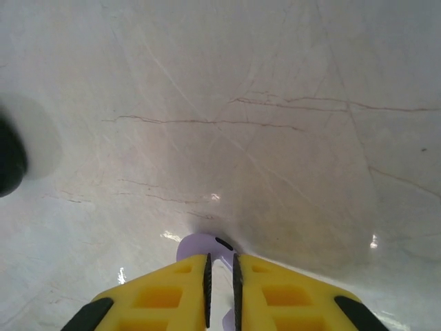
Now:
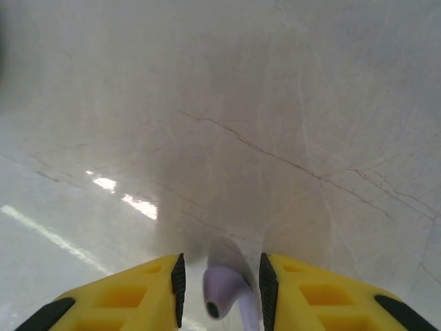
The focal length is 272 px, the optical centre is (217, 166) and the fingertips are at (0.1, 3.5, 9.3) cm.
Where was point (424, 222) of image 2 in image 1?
[339, 118]
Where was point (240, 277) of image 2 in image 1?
[214, 239]
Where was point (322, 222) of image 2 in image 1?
[243, 162]
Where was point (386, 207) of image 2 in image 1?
[289, 120]
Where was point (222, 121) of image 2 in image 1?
[127, 113]
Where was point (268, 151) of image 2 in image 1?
[166, 120]
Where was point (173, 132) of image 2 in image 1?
[108, 137]
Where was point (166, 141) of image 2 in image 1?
[109, 146]
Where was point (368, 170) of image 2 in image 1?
[248, 93]
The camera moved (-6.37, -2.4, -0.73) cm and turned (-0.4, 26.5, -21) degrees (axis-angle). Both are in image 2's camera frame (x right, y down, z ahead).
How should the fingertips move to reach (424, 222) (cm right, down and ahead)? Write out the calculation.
In image 1: (339, 118)
Lens distortion: small
With the camera's turn undone = (339, 118) rotated by (0.4, -26.5, 21) degrees = (217, 142)
Shift in x = 217 - 424 = -207 px
Pixels from centre = 217 - 217 = 0 px
Depth = (focal length × move right - pixels from centre × move ahead) / shift = (272 × (-6.37) - 0 × (-0.73)) / (-207) = (-1732.64 - 0) / (-207) = -1732.64 / (-207) = 8.4 cm
Right of the camera = (x - centre x) × depth / focal length = (424 - 217) × 8.4 / 272 = 6.4 cm
Down from the camera = (y - centre y) × depth / focal length = (222 - 166) × 8.4 / 272 = 1.7 cm
From the fingertips = (right, down, depth) - fingertips = (6.4, 1.7, 8.4) - (0.1, 3.5, 9.3) = (6.3, -1.8, -0.9) cm
Between the fingers? no
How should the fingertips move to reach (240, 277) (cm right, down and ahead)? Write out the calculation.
In image 1: (214, 239)
Lens distortion: small
With the camera's turn undone = (214, 239) rotated by (0.4, -26.5, 21) degrees = (49, 215)
Shift in x = 49 - 240 = -191 px
Pixels from centre = 49 - 217 = -168 px
Depth = (focal length × move right - pixels from centre × move ahead) / shift = (272 × (-6.37) - (-168) × (-0.73)) / (-191) = (-1732.64 - 122.64) / (-191) = -1855.28 / (-191) = 9.7 cm
Right of the camera = (x - centre x) × depth / focal length = (240 - 217) × 9.7 / 272 = 0.8 cm
Down from the camera = (y - centre y) × depth / focal length = (277 - 166) × 9.7 / 272 = 4.0 cm
From the fingertips = (right, down, depth) - fingertips = (0.8, 4.0, 9.7) - (0.1, 3.5, 9.3) = (0.7, 0.5, 0.4) cm
Between the fingers? yes
